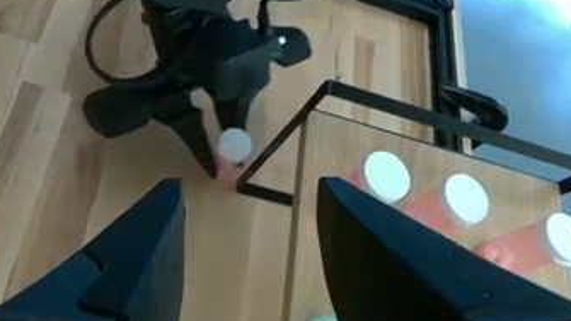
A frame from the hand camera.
Horizontally, the round white cap at (565,234) is offset from the gripper to the right.
The side of the gripper that the pink bottle at (452,207) is on is the right.
Viewed through the wrist-mounted camera, the round white cap at (565,234) is displaced vertically from the gripper's boresight by 117 millimeters down.
The forward offset of the round white cap at (565,234) from the gripper's fingertips along the tool axis is 161 millimeters.
By my estimate, the pink bottle at (452,207) is 291 millimeters from the camera.
